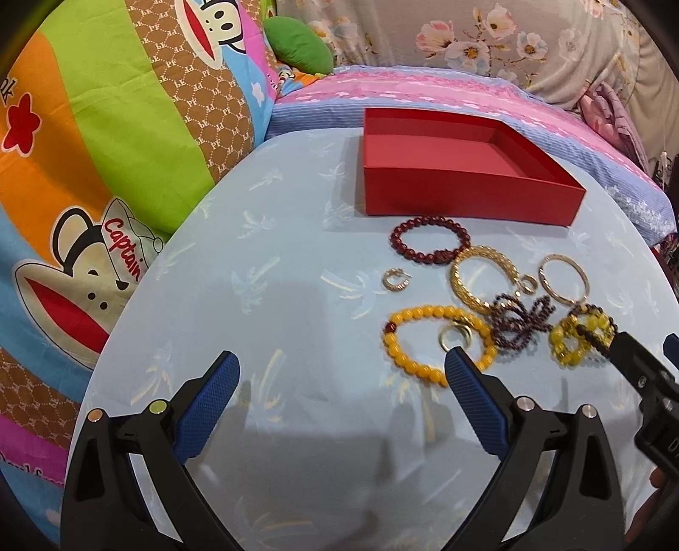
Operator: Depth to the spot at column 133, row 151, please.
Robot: 20.1 centimetres
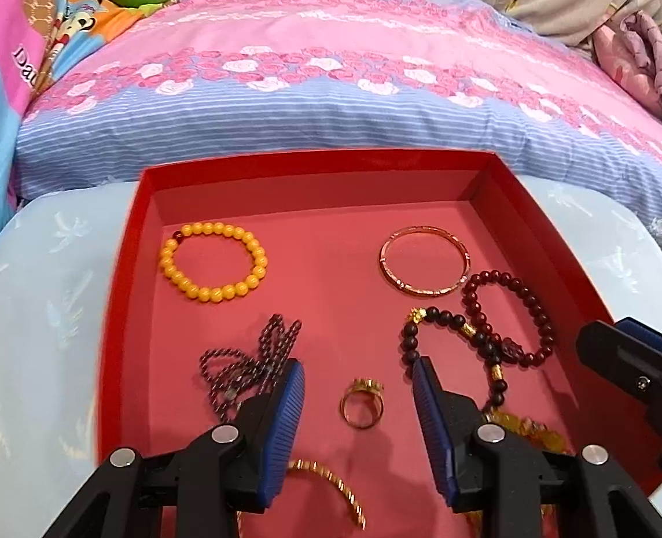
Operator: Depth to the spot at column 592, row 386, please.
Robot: 15.2 centimetres
